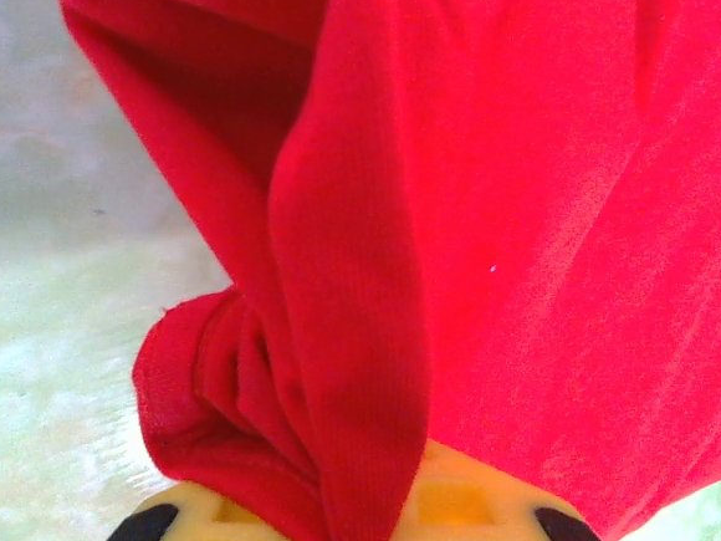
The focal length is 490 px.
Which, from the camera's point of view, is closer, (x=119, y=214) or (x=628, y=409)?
(x=119, y=214)

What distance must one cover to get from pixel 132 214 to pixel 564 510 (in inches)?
4.49

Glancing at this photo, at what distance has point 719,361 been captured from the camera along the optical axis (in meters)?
0.216

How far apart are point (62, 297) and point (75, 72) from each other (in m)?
0.055

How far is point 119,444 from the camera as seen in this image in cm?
13.9

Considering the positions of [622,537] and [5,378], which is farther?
[622,537]

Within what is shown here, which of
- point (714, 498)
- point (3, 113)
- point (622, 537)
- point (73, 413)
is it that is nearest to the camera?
point (3, 113)

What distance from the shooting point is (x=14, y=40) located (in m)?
0.105

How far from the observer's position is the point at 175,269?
13.2 centimetres

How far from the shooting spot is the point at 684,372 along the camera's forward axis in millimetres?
209

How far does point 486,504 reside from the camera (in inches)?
2.56

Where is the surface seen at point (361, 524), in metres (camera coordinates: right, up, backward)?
(0.000, -0.032, -0.061)

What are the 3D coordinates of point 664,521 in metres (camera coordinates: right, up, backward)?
(0.161, -0.133, -0.260)

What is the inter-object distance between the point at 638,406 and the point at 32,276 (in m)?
0.216

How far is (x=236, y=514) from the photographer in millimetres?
66

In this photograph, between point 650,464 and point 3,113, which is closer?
point 3,113

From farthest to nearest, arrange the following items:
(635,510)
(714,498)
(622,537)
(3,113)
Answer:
(714,498) → (622,537) → (635,510) → (3,113)

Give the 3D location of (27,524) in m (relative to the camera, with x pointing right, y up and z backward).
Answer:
(-0.095, -0.072, -0.135)

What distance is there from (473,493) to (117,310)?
103 millimetres

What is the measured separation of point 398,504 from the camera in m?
0.064

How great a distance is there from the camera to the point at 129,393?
0.136m

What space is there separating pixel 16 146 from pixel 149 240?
3.6 cm

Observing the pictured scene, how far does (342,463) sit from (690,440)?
227 millimetres
